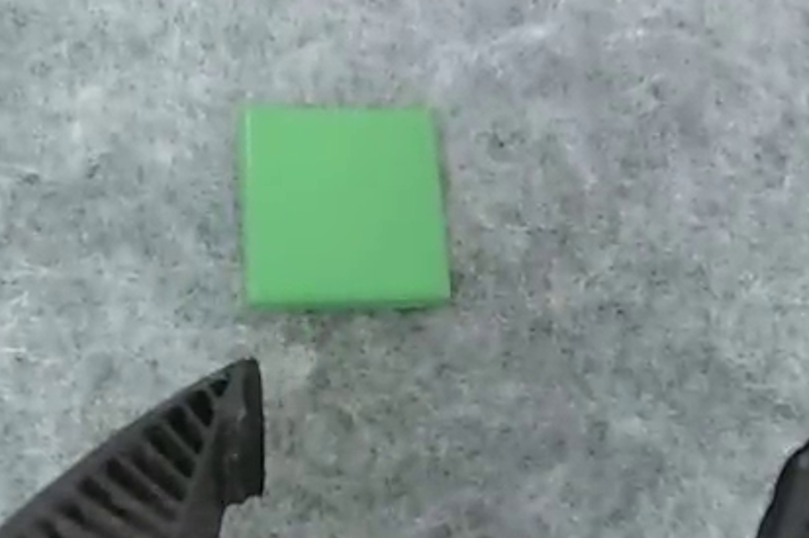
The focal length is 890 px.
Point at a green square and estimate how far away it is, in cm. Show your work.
Location: (345, 204)
Opposite edges: (241, 206), (443, 206)
Size in the image = 443 - 241 = 202 px
Physical size ≈ 3.7 cm
Distance = focal length × physical size / size in the image = 890 × 3.7 / 202 = 16.3 cm
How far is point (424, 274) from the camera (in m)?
0.157
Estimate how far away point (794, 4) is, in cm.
19.6
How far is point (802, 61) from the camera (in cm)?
19.3
